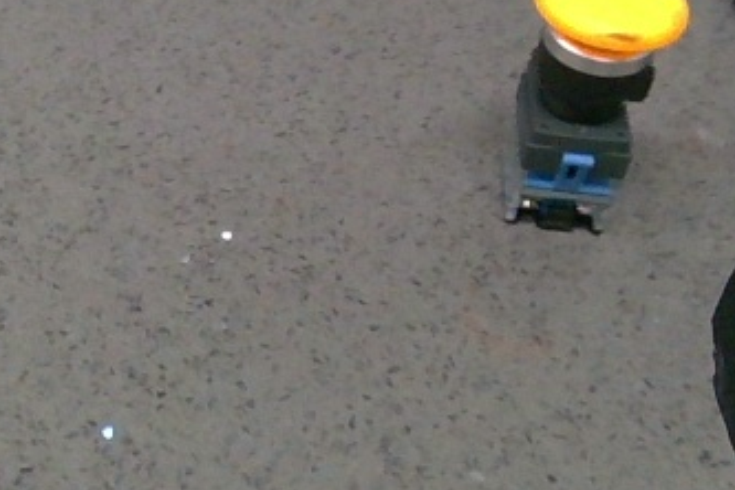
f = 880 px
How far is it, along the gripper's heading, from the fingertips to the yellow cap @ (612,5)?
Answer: ~13.1 centimetres
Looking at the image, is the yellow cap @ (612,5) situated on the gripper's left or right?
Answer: right
